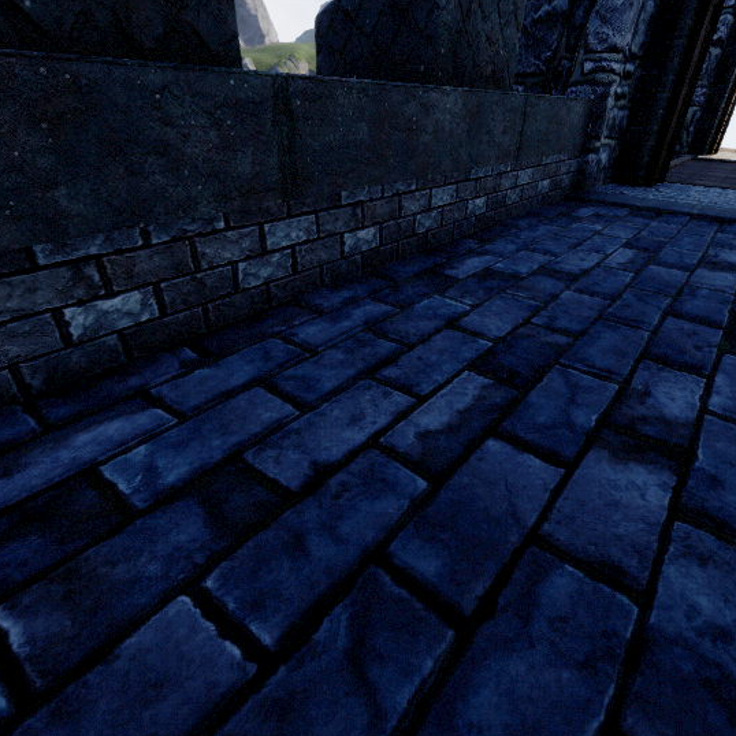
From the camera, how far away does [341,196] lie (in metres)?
2.52

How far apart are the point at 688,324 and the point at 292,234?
7.12 feet

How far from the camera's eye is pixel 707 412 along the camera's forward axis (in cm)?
158

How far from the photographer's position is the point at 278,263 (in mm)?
2338

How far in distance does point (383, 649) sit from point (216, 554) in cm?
49

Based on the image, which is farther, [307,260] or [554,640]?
[307,260]

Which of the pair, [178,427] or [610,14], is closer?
[178,427]

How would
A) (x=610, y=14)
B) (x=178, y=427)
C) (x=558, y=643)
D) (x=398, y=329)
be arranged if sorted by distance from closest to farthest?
(x=558, y=643), (x=178, y=427), (x=398, y=329), (x=610, y=14)

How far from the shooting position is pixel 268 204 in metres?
2.16

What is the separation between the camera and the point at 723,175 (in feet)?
24.2

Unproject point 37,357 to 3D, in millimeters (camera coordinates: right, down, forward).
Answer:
(-1191, -34, 1647)

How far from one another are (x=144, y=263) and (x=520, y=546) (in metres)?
1.72

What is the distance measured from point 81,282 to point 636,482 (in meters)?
2.03

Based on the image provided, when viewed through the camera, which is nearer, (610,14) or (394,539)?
(394,539)

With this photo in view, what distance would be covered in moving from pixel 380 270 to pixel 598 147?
4.26 metres

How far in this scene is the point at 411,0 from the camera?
3114mm

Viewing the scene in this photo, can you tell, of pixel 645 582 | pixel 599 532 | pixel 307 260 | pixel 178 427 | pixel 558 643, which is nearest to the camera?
pixel 558 643

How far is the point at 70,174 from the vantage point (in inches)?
60.5

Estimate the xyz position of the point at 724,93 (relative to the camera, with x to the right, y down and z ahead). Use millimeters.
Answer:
(8497, -6515, 10204)

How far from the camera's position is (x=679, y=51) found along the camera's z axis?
5.29 m

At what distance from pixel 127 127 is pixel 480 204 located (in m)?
2.91

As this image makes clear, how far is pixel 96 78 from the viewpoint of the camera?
4.94 feet

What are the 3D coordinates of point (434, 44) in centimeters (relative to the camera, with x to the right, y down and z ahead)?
(48, -227, 313)
